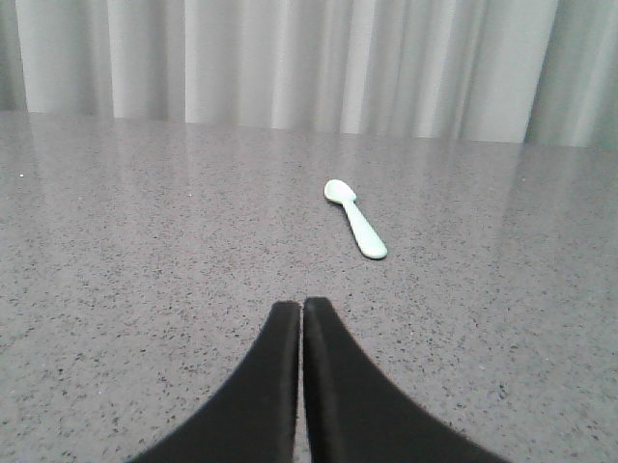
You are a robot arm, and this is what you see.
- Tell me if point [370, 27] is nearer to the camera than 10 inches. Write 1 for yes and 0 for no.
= 0
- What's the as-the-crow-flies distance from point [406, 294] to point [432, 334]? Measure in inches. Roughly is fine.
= 2
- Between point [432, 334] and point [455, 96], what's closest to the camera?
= point [432, 334]
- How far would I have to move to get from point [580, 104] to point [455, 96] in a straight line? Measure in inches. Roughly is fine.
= 8
